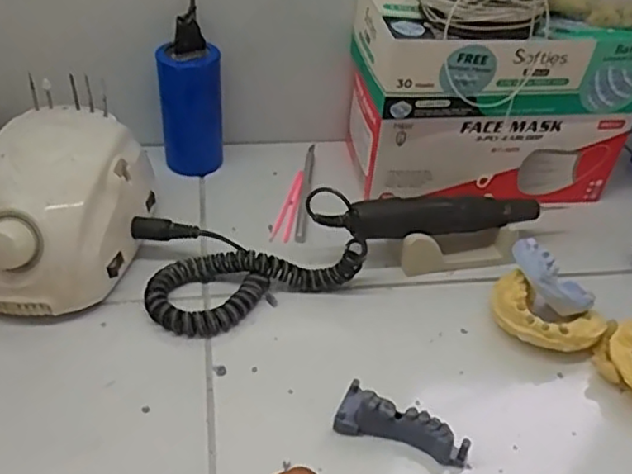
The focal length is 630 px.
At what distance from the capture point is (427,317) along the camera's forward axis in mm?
425

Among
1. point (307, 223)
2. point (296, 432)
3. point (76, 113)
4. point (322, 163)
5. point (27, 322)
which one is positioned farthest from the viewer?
point (322, 163)

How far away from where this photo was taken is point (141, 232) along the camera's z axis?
0.43m

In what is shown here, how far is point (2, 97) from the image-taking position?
546 millimetres

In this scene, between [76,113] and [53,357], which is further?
[76,113]

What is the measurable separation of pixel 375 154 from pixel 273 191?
3.49 inches

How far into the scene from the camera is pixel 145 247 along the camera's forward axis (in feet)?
1.50

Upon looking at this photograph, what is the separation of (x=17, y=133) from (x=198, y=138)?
0.14 m

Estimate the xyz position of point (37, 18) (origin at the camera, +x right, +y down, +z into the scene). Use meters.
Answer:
(-0.242, -0.190, 0.541)

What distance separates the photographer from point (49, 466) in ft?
1.06

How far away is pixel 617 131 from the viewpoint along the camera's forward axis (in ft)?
1.60

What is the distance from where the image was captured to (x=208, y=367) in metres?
0.38

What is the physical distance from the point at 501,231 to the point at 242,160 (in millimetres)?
223

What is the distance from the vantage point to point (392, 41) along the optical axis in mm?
416

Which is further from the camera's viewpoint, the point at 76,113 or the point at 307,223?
the point at 307,223

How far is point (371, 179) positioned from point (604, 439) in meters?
0.24

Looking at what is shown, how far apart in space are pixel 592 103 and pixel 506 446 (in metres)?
0.26

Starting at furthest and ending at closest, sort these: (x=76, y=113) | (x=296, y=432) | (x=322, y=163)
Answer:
(x=322, y=163)
(x=76, y=113)
(x=296, y=432)

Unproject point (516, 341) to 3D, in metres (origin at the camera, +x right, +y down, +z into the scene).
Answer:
(0.128, 0.067, 0.408)

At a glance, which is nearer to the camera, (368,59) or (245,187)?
(368,59)

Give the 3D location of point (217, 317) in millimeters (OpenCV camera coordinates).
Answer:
(-63, 51, 401)

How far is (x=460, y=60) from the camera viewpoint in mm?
423

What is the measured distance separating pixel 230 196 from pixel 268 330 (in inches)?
5.58
